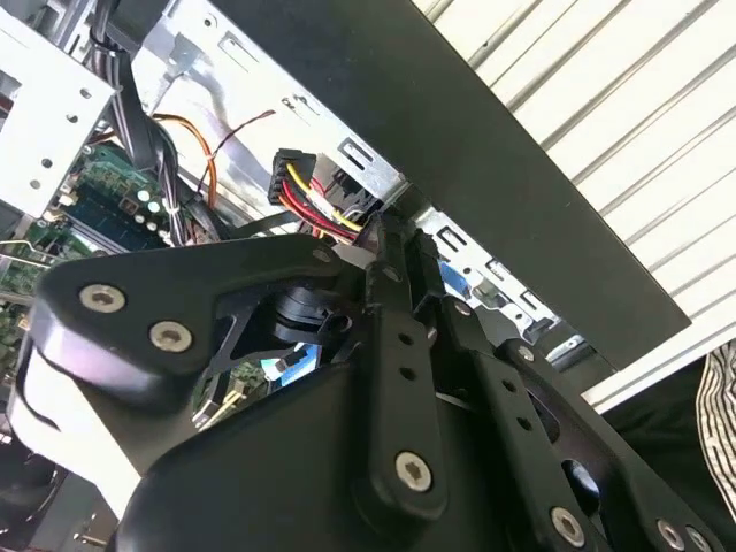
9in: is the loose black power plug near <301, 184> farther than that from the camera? Nope
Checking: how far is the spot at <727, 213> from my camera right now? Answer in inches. 14.1in
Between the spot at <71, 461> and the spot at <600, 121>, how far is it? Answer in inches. 14.0in
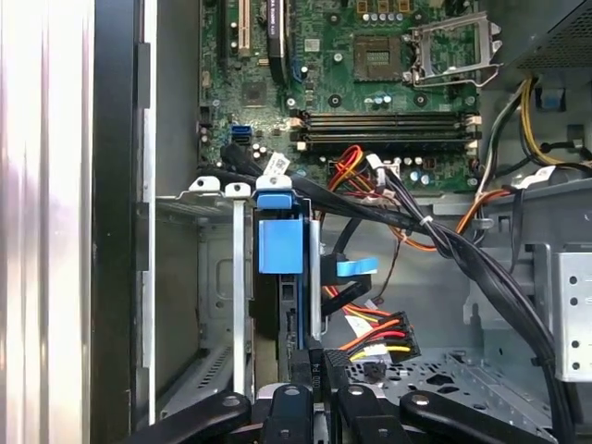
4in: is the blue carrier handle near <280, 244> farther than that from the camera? Yep
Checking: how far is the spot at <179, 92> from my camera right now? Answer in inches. 10.8in
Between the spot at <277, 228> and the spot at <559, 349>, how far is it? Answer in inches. 5.8in
